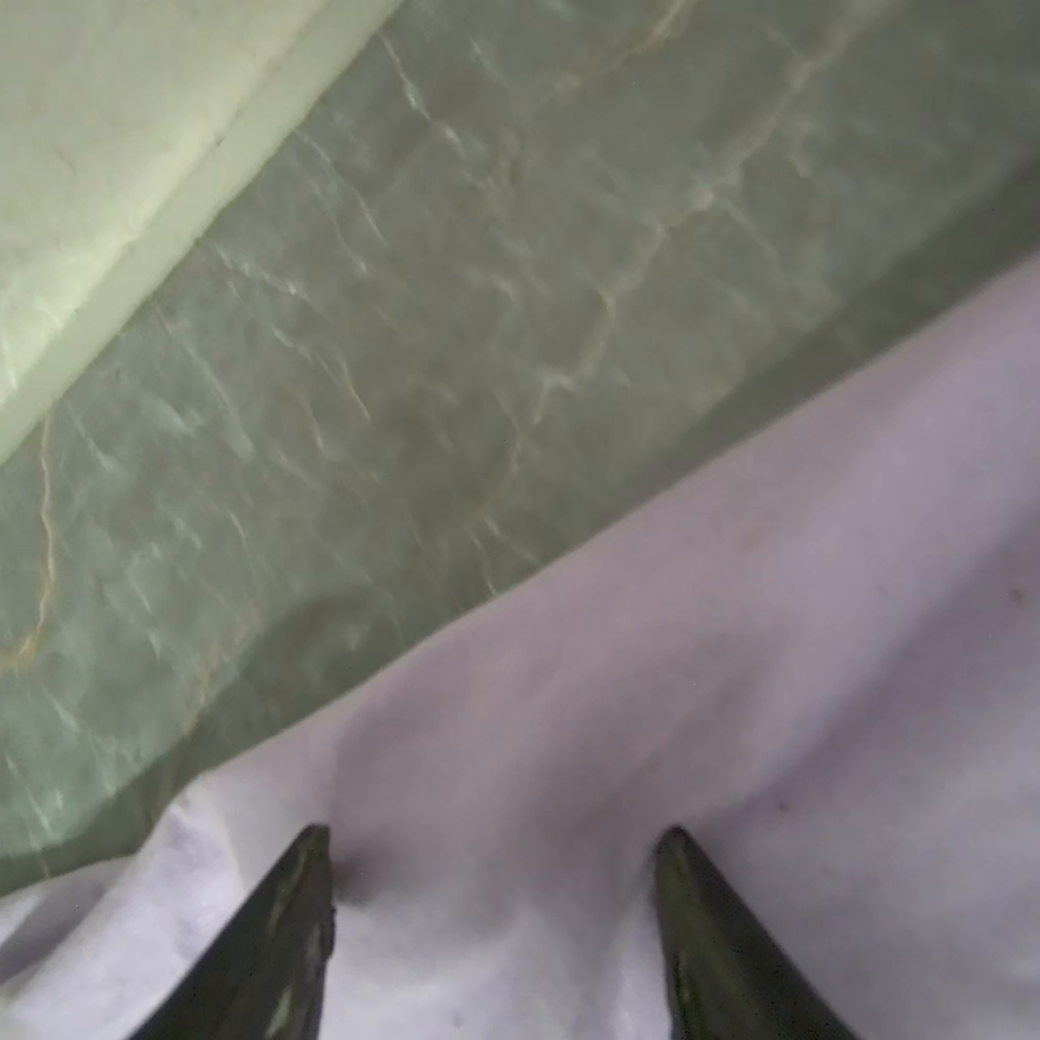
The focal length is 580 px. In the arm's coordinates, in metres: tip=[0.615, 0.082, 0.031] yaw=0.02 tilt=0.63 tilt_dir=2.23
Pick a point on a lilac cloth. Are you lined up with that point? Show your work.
Lilac cloth: at (967, 652)
Going straight down, the gripper lands at: (518, 817)
Error right in the picture ~ 0.066 m
Error up in the picture ~ 0.034 m
Picture right, in the arm's axes = (cos(yaw), sin(yaw)) = (cos(0.02), sin(0.02)) = (1.000, 0.020)
Picture up, in the arm's axes = (-sin(yaw), cos(yaw)) = (-0.020, 1.000)
Move = error right * picture right + error up * picture up = 0.066 * (1.000, 0.020) + 0.034 * (-0.020, 1.000) = (0.065, 0.035) m
Target = tip + move = (0.615, 0.082) + (0.065, 0.035) = (0.680, 0.117) m
Length of the move = sqrt(0.065**2 + 0.035**2) = 0.074 m
Lined up (within 0.02 m)? 0.074 >= 0.02, so no
